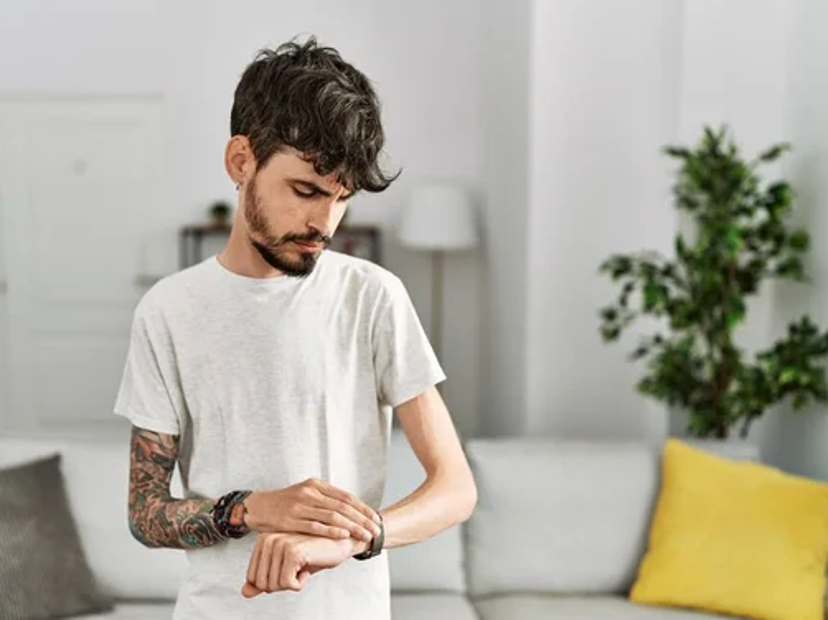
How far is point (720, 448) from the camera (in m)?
2.924
